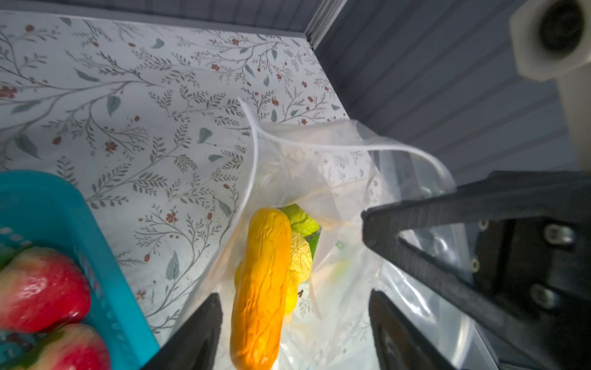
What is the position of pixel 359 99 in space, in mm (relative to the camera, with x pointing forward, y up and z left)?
(603, 233, -187)

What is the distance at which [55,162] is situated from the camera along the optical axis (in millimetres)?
235

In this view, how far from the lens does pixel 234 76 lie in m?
0.409

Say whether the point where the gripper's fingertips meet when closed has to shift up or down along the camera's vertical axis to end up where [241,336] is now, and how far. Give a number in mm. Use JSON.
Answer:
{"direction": "down", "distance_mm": 39}

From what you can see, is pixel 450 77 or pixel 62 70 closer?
pixel 62 70

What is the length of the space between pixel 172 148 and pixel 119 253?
142mm

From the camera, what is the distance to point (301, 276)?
0.281 metres

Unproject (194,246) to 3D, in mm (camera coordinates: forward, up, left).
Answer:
(279, -77, 137)

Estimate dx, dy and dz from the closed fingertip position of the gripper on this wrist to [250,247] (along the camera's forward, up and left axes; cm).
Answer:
(7.4, 0.4, 3.6)

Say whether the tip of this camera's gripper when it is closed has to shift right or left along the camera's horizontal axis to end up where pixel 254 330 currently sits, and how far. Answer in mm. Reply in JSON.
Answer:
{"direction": "left", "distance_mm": 26}

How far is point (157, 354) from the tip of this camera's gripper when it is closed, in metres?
0.052

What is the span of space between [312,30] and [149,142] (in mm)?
558

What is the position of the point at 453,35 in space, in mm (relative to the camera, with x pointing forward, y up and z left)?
(416, 281, -317)

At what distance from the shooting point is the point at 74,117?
0.258m

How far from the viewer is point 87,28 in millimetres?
299

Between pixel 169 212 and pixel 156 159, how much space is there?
7.3 centimetres

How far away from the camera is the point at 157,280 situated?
0.248 meters

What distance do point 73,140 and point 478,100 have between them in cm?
67.1

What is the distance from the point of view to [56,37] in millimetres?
275

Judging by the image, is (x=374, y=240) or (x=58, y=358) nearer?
(x=374, y=240)

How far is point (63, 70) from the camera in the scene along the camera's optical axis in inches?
10.55

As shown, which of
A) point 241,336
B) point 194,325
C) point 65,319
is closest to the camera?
point 194,325

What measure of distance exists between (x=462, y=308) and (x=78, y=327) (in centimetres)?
28.5

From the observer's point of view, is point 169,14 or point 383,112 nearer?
point 169,14

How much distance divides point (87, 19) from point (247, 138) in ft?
0.899

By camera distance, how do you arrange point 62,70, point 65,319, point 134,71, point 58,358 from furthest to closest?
1. point 134,71
2. point 62,70
3. point 65,319
4. point 58,358

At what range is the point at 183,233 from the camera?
0.909ft
